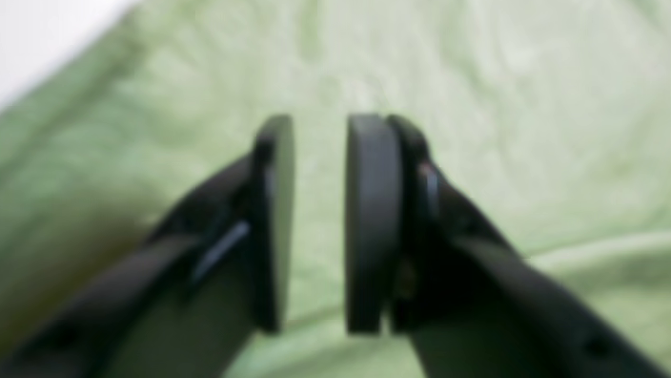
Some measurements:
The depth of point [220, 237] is 8.4 cm.
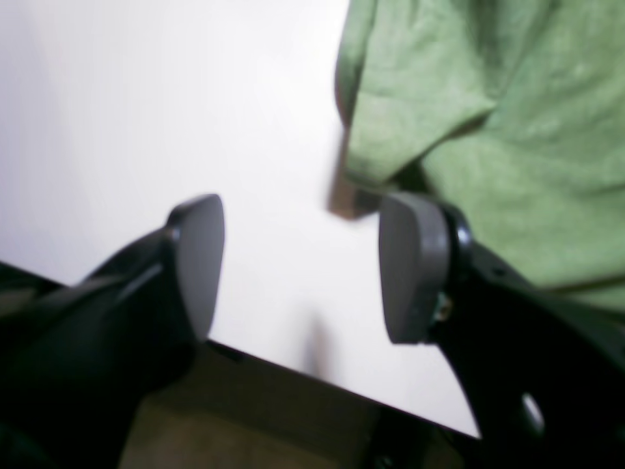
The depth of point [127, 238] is 18.8 cm.
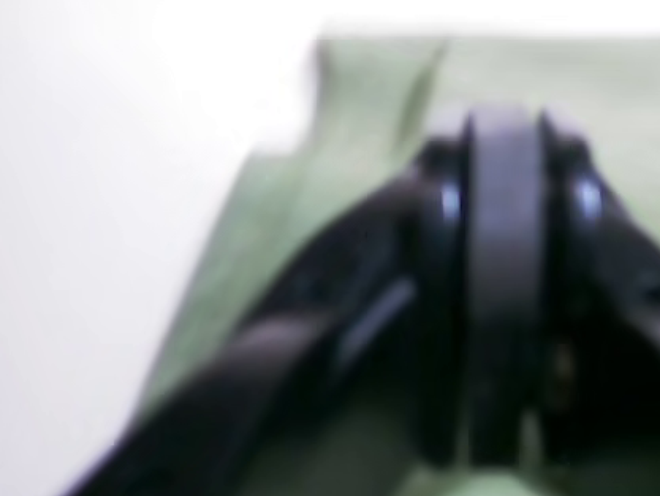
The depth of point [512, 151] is 10.3 cm.
